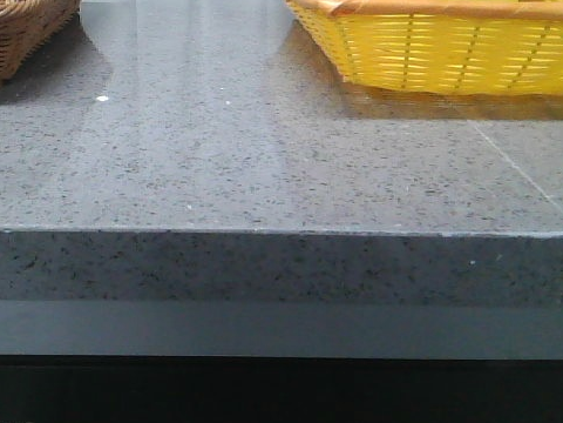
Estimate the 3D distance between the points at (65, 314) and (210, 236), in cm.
9.7
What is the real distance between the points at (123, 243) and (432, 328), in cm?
16.5
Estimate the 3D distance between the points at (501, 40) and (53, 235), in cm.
27.4
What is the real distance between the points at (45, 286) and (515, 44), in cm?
29.4
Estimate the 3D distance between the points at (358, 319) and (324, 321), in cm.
1.7
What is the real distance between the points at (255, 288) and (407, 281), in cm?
6.8
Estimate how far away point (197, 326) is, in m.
0.30
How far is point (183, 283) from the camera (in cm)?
26.2
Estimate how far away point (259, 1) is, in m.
0.86
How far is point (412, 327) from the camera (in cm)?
29.5
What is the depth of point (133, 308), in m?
0.29
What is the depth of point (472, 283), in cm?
25.9
